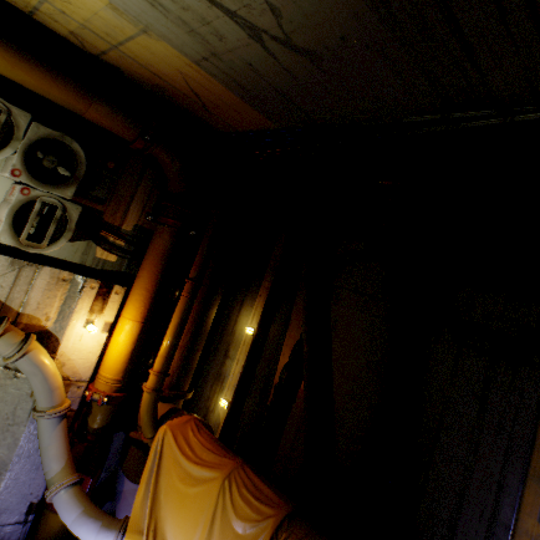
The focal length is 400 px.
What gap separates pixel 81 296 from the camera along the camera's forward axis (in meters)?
6.44

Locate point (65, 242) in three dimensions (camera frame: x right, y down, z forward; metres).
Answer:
(-2.87, -0.45, 5.94)

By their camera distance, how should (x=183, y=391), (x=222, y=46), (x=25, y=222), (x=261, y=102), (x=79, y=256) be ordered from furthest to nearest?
(x=183, y=391), (x=79, y=256), (x=25, y=222), (x=261, y=102), (x=222, y=46)

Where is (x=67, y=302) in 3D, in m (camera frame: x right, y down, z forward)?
(-3.02, 0.44, 6.43)

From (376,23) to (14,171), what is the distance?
4824 mm

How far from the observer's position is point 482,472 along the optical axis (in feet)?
14.7

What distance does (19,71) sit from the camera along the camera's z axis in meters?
5.13

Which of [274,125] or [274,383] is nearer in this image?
[274,125]

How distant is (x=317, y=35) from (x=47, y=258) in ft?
17.0

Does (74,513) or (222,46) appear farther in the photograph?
(74,513)

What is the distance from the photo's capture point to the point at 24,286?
19.9ft

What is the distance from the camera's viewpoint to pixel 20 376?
6.38 meters

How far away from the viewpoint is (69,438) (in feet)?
21.1

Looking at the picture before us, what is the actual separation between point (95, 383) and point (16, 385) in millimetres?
1041

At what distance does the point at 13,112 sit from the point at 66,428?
4464 millimetres

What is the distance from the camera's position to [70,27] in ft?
17.0

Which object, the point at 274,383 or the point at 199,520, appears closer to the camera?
the point at 199,520

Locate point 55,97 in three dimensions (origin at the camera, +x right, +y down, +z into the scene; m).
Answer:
(-2.90, -2.39, 5.50)

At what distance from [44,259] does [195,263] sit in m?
2.23

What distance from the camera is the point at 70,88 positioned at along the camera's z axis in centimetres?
547

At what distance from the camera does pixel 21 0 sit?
4.93 m

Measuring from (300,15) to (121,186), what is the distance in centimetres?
455

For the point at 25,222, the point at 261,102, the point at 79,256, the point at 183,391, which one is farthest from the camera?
the point at 183,391
